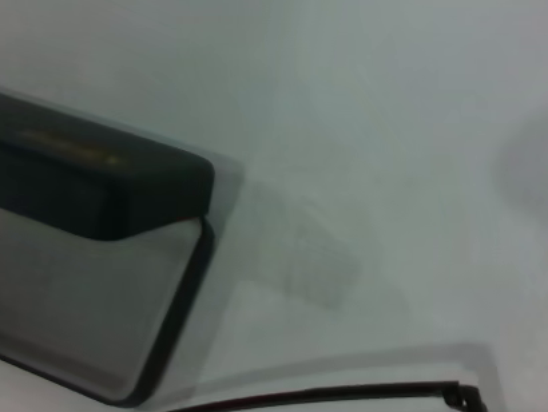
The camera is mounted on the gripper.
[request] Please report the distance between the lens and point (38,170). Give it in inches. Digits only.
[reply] 8.4
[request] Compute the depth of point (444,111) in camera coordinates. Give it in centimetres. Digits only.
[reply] 27.7
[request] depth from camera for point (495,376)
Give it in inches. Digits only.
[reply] 10.0
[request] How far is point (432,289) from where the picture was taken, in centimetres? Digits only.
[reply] 26.3
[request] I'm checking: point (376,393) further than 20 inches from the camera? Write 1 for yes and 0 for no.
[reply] 0
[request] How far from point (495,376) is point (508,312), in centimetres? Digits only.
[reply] 2.1
